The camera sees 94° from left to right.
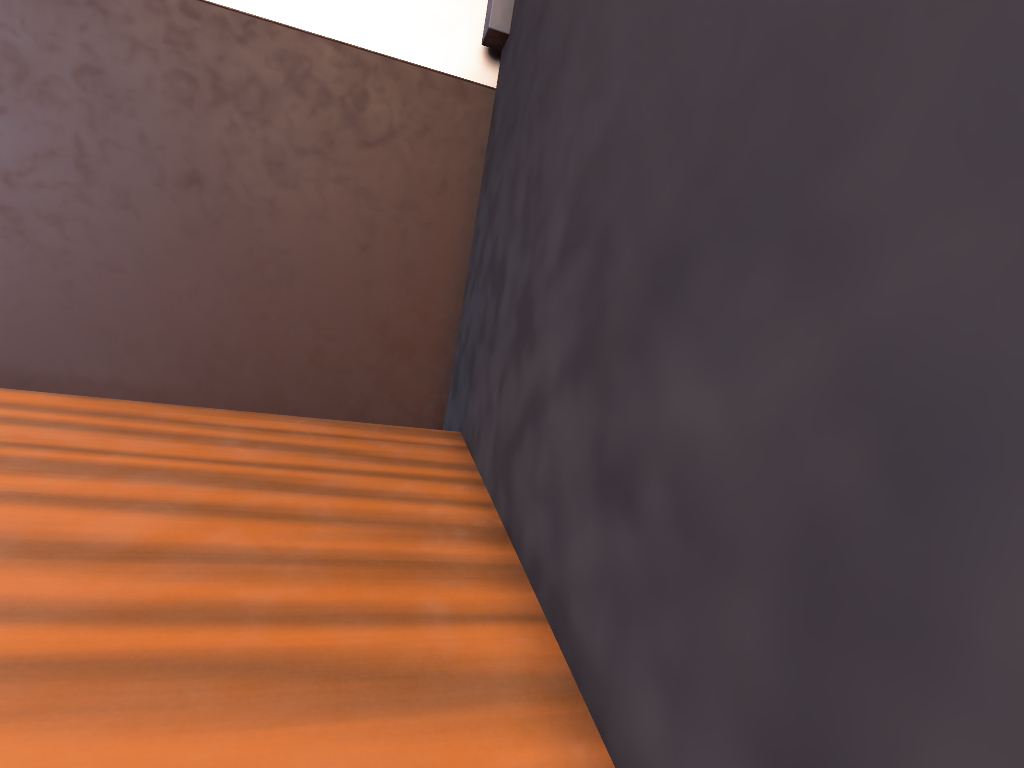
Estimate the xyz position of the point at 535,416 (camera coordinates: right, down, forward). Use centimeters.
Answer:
(1.7, 2.4, 35.1)

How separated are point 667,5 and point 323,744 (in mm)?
366

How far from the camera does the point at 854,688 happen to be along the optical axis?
0.368 feet

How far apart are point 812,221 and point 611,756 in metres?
0.221

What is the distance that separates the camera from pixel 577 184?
1.072 ft

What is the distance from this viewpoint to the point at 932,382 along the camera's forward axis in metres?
0.104

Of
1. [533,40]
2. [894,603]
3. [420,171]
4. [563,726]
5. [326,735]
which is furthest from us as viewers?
[420,171]

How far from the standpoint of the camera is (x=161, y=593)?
25.2 centimetres

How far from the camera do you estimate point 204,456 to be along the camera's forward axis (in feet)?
1.386

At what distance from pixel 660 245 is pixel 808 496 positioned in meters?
0.128

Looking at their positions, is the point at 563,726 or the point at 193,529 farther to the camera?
the point at 193,529

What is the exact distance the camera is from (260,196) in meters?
0.647

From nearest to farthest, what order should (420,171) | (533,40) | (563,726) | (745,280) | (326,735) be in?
(745,280) < (326,735) < (563,726) < (533,40) < (420,171)

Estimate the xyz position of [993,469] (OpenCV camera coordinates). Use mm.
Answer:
(93, 16, 92)

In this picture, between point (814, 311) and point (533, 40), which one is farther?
point (533, 40)

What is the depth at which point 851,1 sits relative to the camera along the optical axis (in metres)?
0.136

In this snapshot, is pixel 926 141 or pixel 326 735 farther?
pixel 326 735

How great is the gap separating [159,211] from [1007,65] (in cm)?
78.4

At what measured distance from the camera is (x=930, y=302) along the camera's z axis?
107 millimetres

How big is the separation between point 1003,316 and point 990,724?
0.077 m

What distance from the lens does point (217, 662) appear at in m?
0.217

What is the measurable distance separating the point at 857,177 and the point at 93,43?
0.818 meters

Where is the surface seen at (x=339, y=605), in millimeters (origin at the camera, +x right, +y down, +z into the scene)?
(-96, 124, 267)
